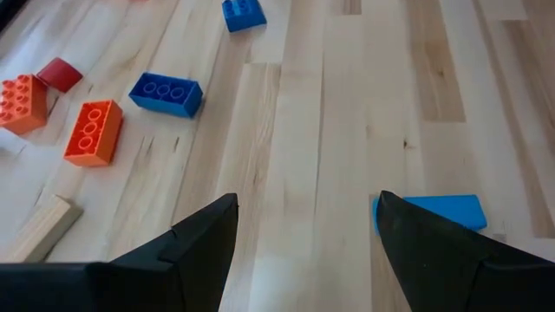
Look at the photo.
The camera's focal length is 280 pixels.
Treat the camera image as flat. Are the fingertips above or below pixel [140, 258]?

above

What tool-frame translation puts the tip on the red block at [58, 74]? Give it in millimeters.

left by 262, then up by 37, then forward by 231

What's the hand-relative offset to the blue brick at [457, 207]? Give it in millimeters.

right by 121, then down by 49, then forward by 85

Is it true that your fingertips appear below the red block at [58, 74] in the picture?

yes

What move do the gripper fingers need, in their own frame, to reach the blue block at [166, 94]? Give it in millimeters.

left by 124, then up by 20, then forward by 187

